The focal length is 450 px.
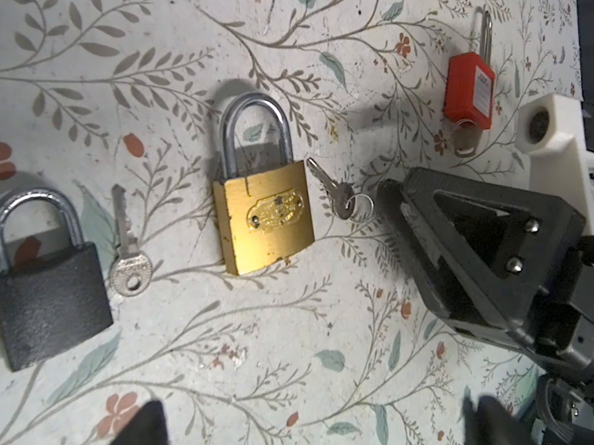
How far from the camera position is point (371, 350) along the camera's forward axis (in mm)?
285

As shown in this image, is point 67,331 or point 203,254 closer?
point 67,331

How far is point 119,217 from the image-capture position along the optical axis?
0.579ft

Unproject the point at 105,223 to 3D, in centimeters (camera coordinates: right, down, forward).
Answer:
(-7.0, -0.1, 17.3)

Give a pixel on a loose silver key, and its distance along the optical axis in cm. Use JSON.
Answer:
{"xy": [128, 267], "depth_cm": 18.0}

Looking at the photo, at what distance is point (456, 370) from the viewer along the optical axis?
0.359 m

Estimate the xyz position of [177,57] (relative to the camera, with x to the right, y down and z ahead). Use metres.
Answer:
(-0.050, -0.065, 0.186)

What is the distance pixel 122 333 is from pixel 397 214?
0.152m

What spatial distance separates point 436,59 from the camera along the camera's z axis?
322 mm

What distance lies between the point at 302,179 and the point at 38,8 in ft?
0.404

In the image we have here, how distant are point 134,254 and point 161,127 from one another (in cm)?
4.8

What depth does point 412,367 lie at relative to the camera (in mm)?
318

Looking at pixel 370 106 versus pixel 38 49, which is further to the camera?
pixel 370 106

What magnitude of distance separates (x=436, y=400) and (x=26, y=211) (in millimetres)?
292

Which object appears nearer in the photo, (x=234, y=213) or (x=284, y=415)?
(x=234, y=213)

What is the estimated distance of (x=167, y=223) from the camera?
0.190 metres

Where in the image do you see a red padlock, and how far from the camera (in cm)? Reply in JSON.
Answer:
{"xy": [469, 94], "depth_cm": 31.7}

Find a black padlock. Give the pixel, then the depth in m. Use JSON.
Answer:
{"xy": [47, 302], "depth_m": 0.151}

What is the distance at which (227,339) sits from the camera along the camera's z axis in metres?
0.214

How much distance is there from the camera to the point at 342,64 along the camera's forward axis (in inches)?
9.97
